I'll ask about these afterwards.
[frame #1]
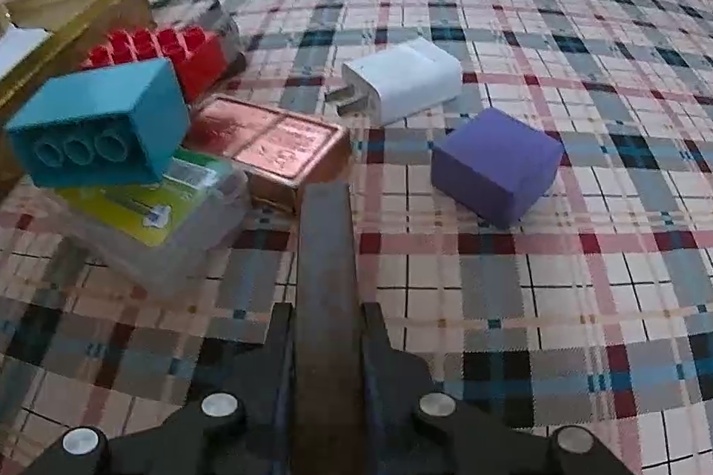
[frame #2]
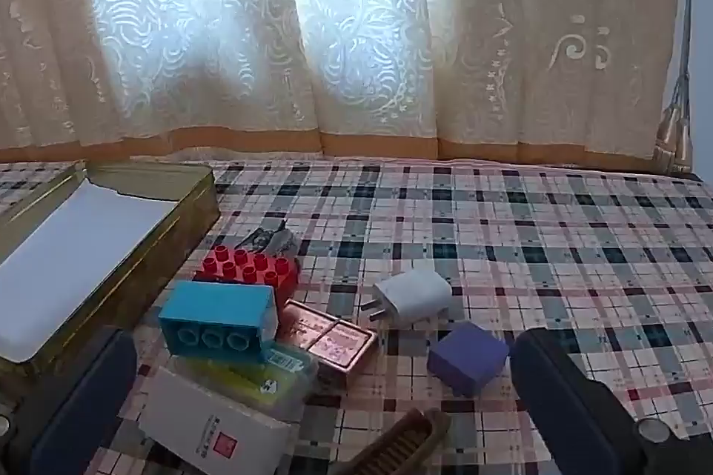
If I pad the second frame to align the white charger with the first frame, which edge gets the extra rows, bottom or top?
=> bottom
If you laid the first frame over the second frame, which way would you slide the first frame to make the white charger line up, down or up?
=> down
